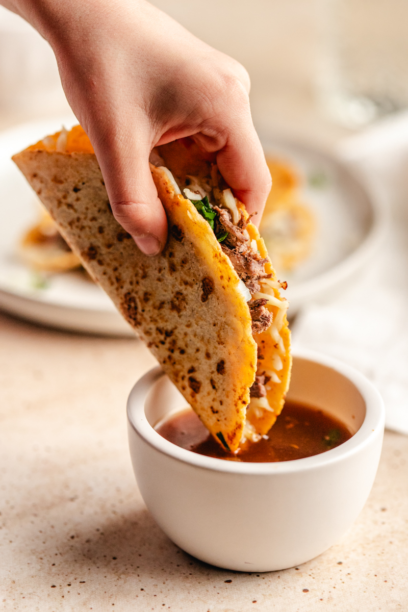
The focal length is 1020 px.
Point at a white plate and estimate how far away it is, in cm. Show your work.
Pixel: (334, 224)
Edge pixels: (326, 153), (334, 294)
Span in the image = √((334 − 326)² + (294 − 153)²) = 141 px
Actual span ≈ 9.8 cm
Distance = focal length × actual span ÷ span in the image = 1020 × 9.8 ÷ 141 = 70.9 cm
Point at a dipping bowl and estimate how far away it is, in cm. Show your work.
Pixel: (259, 490)
Edge pixels: (144, 498), (380, 450)
Span in the image = √((380 − 144)² + (498 − 450)²) = 241 px
Actual span ≈ 8.6 cm
Distance = focal length × actual span ÷ span in the image = 1020 × 8.6 ÷ 241 = 36.4 cm
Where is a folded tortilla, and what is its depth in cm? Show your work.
Pixel: (181, 279)
Edge pixels: (64, 130), (279, 412)
Span in the image = √((279 − 64)² + (412 − 130)²) = 355 px
Actual span ≈ 13.3 cm
Distance = focal length × actual span ÷ span in the image = 1020 × 13.3 ÷ 355 = 38.2 cm
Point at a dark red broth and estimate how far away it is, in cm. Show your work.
Pixel: (278, 441)
Edge pixels: (162, 436), (350, 434)
Span in the image = √((350 − 162)² + (436 − 434)²) = 188 px
Actual span ≈ 7.4 cm
Distance = focal length × actual span ÷ span in the image = 1020 × 7.4 ÷ 188 = 40.1 cm
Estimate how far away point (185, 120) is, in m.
0.36
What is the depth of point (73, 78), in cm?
35.2
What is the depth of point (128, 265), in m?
0.40
